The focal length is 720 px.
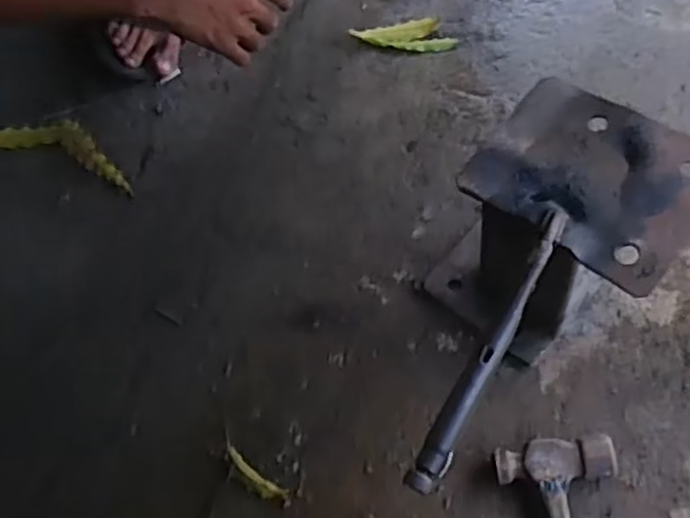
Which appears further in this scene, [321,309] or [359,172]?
[359,172]

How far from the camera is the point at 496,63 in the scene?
88.2 cm

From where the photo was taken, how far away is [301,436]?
687 millimetres

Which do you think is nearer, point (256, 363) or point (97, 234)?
point (256, 363)

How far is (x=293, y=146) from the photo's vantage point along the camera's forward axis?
33.58 inches

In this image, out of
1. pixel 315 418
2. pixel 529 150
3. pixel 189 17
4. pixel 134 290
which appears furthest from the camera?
pixel 134 290

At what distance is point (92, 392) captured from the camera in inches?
29.30

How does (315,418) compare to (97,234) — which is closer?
(315,418)

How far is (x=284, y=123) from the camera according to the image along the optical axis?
866mm

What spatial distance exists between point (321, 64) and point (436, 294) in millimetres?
351

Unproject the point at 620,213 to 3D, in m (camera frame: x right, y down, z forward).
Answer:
(0.196, -0.033, 0.496)

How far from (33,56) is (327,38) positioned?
358mm

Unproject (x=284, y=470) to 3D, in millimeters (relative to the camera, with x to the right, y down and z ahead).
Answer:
(-55, 194, 673)

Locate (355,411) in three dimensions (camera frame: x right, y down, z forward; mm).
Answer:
(11, 146, 696)

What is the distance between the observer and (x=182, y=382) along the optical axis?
2.360ft

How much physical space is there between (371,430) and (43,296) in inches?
14.96

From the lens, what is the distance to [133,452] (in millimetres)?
692

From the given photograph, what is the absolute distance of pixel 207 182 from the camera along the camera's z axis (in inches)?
32.94

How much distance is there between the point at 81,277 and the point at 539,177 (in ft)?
1.706

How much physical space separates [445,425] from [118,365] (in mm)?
410

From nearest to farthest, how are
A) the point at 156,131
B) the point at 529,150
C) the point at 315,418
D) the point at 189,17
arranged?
1. the point at 529,150
2. the point at 189,17
3. the point at 315,418
4. the point at 156,131

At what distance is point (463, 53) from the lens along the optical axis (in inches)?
35.36

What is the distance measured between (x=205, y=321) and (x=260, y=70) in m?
0.338
